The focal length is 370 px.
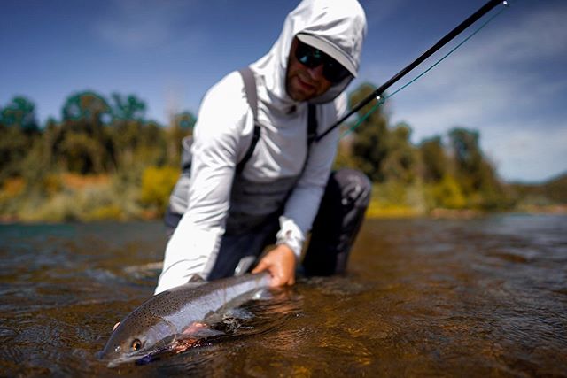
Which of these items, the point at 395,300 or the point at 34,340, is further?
the point at 395,300

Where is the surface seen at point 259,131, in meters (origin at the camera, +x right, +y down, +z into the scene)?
(-0.19, -0.45, 2.85)

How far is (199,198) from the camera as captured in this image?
2.43 m

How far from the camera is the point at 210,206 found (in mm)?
2449

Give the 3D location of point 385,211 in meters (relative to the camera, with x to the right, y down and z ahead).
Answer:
(7.57, 1.64, 27.08)

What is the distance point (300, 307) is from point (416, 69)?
163 centimetres

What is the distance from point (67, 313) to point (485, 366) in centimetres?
217

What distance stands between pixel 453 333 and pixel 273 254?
1.53 m

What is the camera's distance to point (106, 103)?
5347cm

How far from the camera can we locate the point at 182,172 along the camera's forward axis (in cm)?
342

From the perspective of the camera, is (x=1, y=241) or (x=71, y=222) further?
(x=71, y=222)

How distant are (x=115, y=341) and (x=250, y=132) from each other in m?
1.73

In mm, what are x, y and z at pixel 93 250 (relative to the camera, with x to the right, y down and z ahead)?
(-3207, 1032, 6180)

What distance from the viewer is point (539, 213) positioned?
84.3 ft

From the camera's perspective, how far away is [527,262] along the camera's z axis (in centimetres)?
372

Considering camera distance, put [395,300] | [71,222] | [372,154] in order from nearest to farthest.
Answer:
[395,300] → [71,222] → [372,154]

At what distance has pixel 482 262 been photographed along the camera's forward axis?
3.84m

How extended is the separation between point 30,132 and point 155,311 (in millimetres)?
62394

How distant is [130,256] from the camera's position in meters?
5.38

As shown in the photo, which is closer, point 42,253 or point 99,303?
point 99,303

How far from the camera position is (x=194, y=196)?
2.45 m

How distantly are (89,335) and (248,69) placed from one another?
2.17 meters

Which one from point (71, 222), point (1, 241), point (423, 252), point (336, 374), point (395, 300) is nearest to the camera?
point (336, 374)
